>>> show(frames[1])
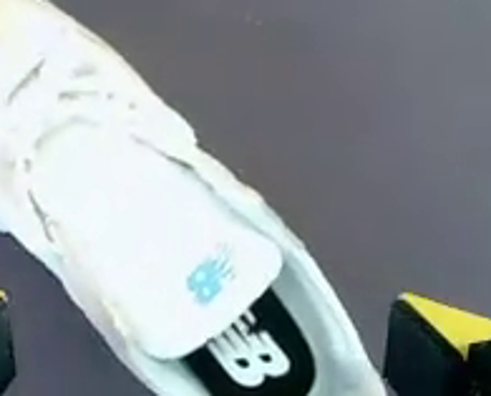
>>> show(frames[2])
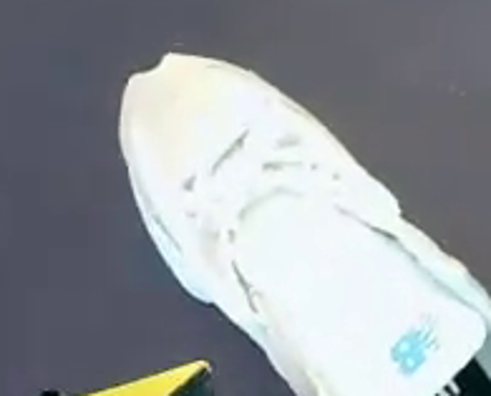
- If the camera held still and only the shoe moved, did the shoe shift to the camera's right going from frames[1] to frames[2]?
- Yes
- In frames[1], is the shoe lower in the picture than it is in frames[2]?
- No
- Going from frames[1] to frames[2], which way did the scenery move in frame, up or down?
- Down
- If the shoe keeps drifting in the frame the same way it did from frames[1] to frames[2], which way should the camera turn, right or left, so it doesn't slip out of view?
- Right
